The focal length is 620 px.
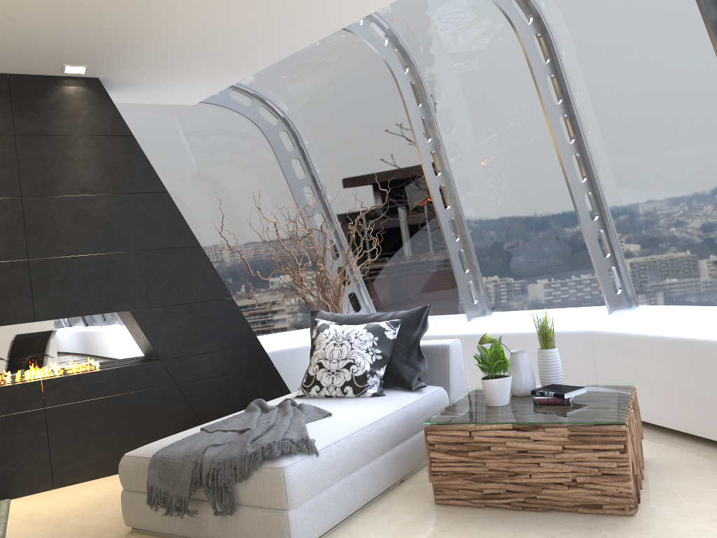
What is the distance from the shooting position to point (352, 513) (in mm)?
3125

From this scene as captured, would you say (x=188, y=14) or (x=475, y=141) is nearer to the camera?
(x=188, y=14)

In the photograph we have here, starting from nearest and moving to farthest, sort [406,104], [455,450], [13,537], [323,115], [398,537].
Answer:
1. [398,537]
2. [455,450]
3. [13,537]
4. [406,104]
5. [323,115]

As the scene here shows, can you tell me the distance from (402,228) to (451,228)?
0.53 metres

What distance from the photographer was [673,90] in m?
3.66

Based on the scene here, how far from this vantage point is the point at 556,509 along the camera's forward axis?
9.54 ft

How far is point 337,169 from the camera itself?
20.2 ft

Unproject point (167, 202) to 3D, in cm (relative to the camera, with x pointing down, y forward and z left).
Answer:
(-51, 477, 147)

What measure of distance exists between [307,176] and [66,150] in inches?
96.7

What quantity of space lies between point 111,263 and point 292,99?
2.47 m

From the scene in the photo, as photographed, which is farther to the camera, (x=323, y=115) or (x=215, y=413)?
(x=323, y=115)

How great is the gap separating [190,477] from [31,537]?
3.99ft

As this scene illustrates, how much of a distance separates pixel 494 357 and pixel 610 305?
1687 millimetres

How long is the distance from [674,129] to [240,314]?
131 inches

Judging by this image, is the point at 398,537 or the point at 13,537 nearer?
the point at 398,537

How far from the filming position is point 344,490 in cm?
304

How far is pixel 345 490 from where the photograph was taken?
305cm

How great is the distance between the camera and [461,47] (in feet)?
15.9

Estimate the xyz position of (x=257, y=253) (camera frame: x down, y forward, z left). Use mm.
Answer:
(-154, 6059, 987)

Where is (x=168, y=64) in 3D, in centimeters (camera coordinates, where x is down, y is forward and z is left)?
(-148, 451, 138)

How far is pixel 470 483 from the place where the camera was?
10.1 feet

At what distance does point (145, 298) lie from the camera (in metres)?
4.65

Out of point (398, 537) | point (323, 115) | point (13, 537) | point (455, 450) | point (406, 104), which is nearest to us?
point (398, 537)
